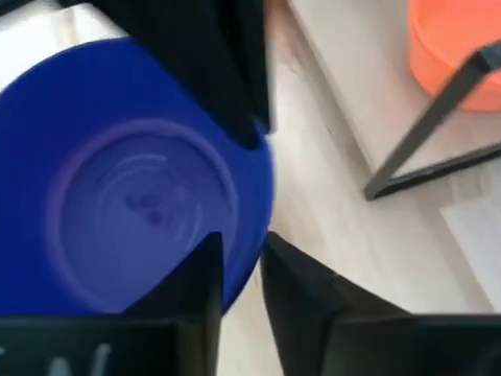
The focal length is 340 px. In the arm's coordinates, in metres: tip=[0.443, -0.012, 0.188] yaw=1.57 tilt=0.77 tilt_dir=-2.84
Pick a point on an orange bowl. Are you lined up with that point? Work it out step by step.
Orange bowl: at (454, 25)
Where the gripper would land if lowered vertically: (288, 297)
Error right in the picture ~ 0.141 m
Error up in the picture ~ 0.185 m
Picture right, in the arm's axes = (cos(yaw), sin(yaw)) = (cos(1.57), sin(1.57)) = (0.001, 1.000)
Picture up, in the arm's axes = (-sin(yaw), cos(yaw)) = (-1.000, 0.001)
Move = error right * picture right + error up * picture up = 0.141 * (0.001, 1.000) + 0.185 * (-1.000, 0.001) = (-0.185, 0.141) m
Goal = tip + move = (0.443, -0.012) + (-0.185, 0.141) = (0.258, 0.129) m
Length of the move = sqrt((-0.185)**2 + 0.141**2) = 0.233 m
Lined up (within 0.02 m)? 0.233 >= 0.02, so no
